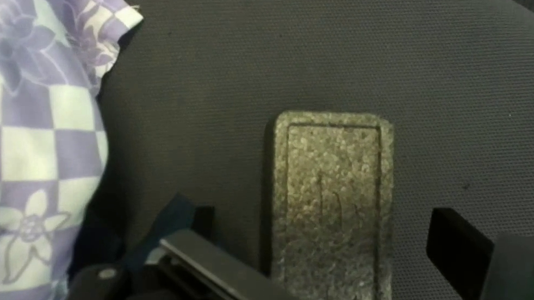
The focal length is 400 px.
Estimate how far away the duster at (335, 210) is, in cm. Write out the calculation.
Real size ≈ 4.9 cm
Edges: (271, 209), (390, 211)
Size in pixels = √((390 - 271)² + (211 - 209)²) = 119 px
Depth = focal length · real size / size in pixels = 400 · 4.9 / 119 = 16.5 cm
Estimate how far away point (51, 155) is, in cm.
12.1
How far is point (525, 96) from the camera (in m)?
0.19
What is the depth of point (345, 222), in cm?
16.3
